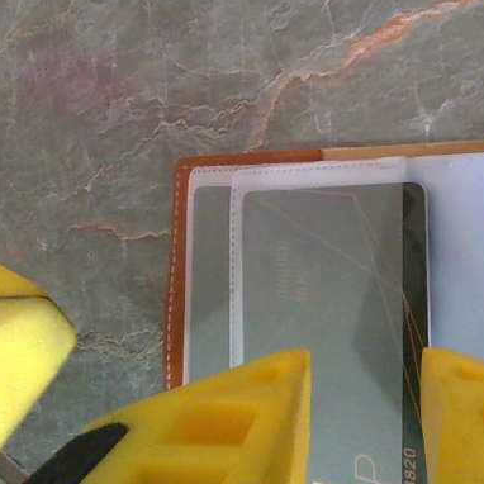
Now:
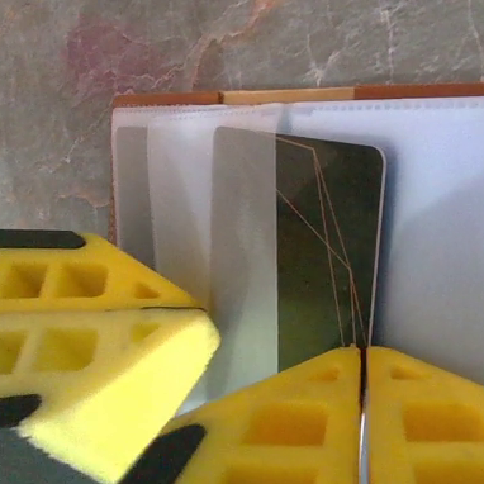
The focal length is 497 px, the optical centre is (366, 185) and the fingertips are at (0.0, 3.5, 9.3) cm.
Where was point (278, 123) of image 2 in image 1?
[402, 175]
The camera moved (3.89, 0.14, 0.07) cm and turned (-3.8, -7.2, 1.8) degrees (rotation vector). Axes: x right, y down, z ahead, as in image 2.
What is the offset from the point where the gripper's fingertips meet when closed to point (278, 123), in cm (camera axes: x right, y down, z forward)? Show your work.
In image 1: (402, 175)
Lens distortion: small
Without the rotation = (402, 175) rotated by (3.8, 7.2, -1.8) degrees = (465, 139)
Disparity in x = 465 - 278 = 187 px
Pixels from centre = 465 - 366 = 99 px
Depth = (focal length × move right - pixels from centre × move ahead) / disparity = (497 × 3.89 - 99 × 0.07) / 187 = (1933.33 - 6.93) / 187 = 1926.4 / 187 = 10.3 cm
Right of the camera = (x - centre x) × depth / focal length = (278 - 366) × 10.3 / 497 = -1.8 cm
Down from the camera = (y - centre y) × depth / focal length = (123 - 185) × 10.3 / 497 = -1.3 cm
Offset = (right, down, depth) - fingertips = (-1.8, -1.3, 10.3) - (0.0, 3.5, 9.3) = (-1.8, -4.8, 1.0) cm
Would the fingertips close on that exact spot? no
